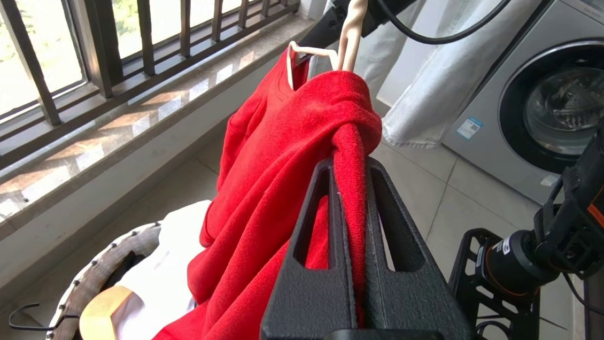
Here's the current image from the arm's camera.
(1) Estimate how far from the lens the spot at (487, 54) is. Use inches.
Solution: 26.6
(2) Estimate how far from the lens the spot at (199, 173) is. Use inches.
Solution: 46.9
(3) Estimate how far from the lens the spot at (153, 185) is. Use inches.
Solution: 43.3
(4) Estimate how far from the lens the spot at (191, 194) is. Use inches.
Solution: 44.8
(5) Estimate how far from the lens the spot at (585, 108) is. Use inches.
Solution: 52.6
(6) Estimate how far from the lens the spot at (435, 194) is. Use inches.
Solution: 55.4
